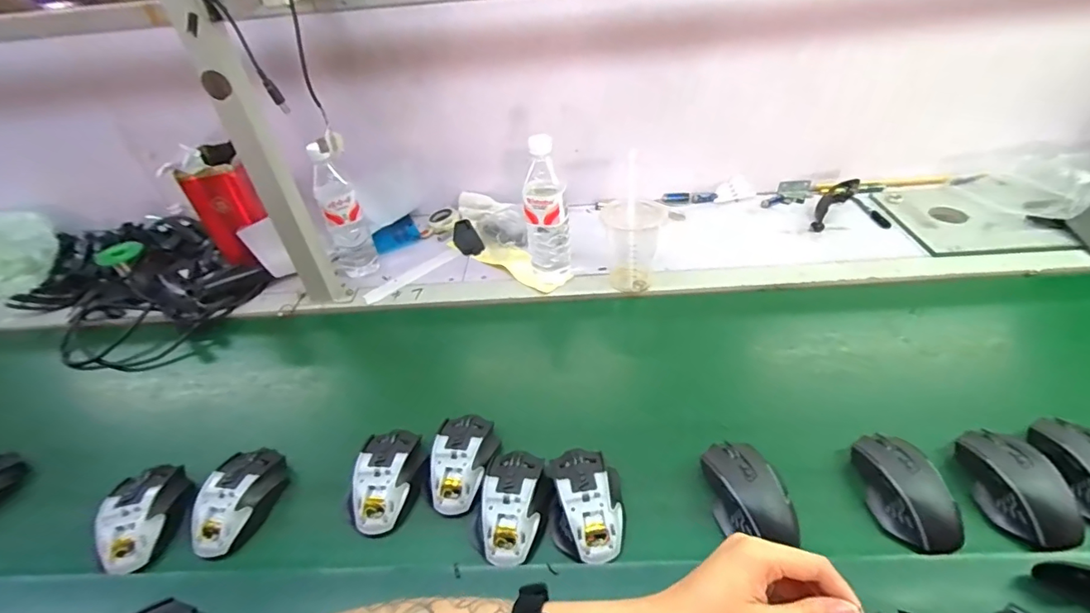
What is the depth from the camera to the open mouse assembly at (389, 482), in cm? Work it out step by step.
Edges: (401, 429), (365, 535)
Real size across the line of sight ≈ 12.5 cm
Size in the image = √((401 − 365)² + (535 − 429)²) = 112 px
Focal length ≈ 500 px
Distance = focal length × real size ÷ size in the image = 500 × 12.5 ÷ 112 = 55.8 cm
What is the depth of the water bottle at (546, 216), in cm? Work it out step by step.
Edges: (536, 134), (553, 282)
Real size across the line of sight ≈ 22.9 cm
Size in the image = √((553 − 536)² + (282 − 134)²) = 149 px
Distance = focal length × real size ÷ size in the image = 500 × 22.9 ÷ 149 = 76.8 cm
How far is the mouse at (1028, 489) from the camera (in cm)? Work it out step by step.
Edges: (967, 431), (1073, 547)
Real size across the line of sight ≈ 15.4 cm
Size in the image = √((1073 − 967)² + (547 − 431)²) = 157 px
Distance = focal length × real size ÷ size in the image = 500 × 15.4 ÷ 157 = 49.0 cm
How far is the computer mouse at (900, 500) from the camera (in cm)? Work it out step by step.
Edges: (869, 434), (941, 553)
Real size across the line of sight ≈ 13.7 cm
Size in the image = √((941 − 869)² + (553 − 434)²) = 139 px
Distance = focal length × real size ÷ size in the image = 500 × 13.7 ÷ 139 = 49.3 cm
